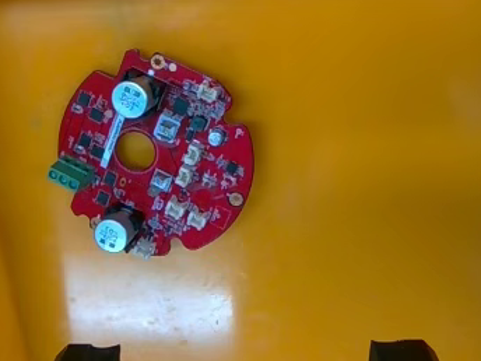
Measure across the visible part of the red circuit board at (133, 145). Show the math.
True span ~ 9.1 cm
Opposite edges: (65, 111), (245, 201)
Apparent span = sqrt((245 - 65)**2 + (201 - 111)**2) = 201 px
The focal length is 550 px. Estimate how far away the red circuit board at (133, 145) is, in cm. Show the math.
Distance from the camera = focal length * true span / apparent span = 550 * 9.1 / 201 = 24.9 cm
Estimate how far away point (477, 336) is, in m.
0.280
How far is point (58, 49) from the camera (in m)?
0.244
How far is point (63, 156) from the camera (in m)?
0.251
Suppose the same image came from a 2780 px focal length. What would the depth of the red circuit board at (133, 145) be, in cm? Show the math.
Distance from the camera = focal length * true span / apparent span = 2780 * 9.1 / 201 = 125.9 cm
